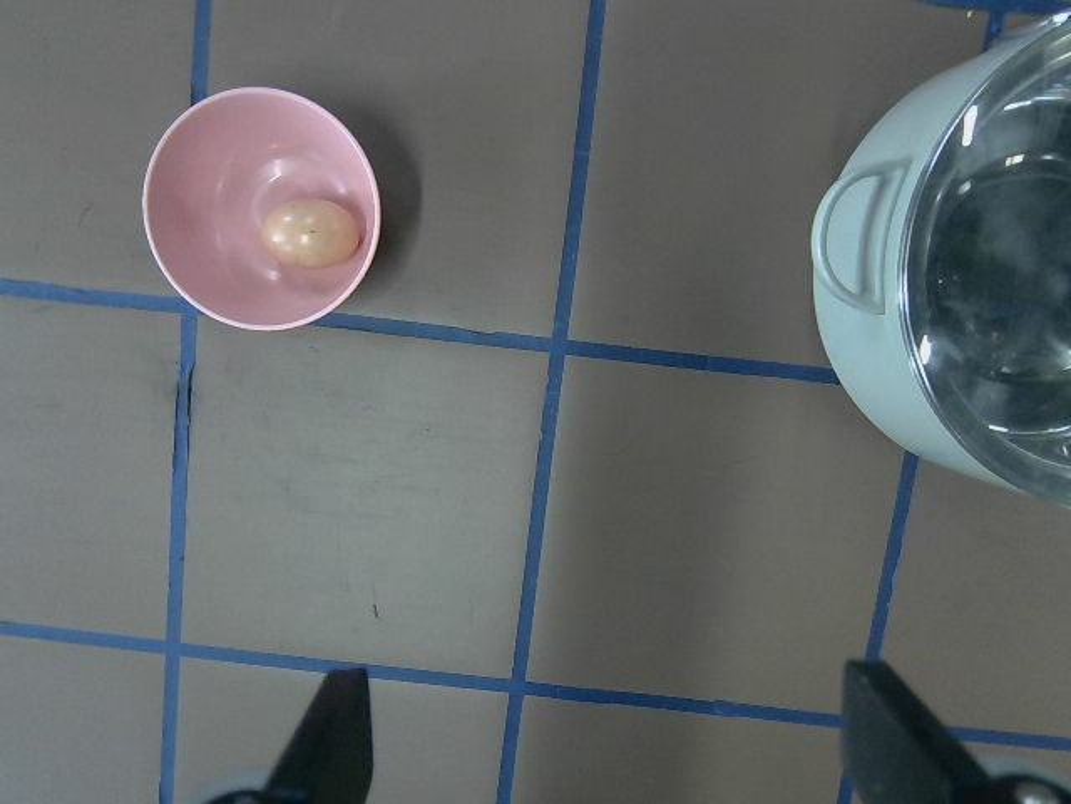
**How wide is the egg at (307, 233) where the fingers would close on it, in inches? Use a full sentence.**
The estimated width of the egg at (307, 233) is 2.3 in.

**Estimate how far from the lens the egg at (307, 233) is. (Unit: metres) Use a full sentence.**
From the viewpoint of this photo, the egg at (307, 233) is 0.458 m away.

